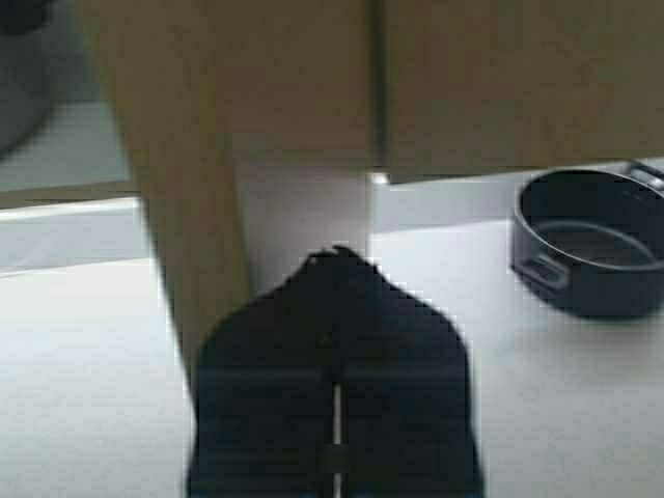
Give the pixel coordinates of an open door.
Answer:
(208,186)

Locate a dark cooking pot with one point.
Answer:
(591, 243)

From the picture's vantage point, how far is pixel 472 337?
0.812 meters

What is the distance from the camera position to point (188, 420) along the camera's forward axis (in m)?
0.707

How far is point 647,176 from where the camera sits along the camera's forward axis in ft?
3.091
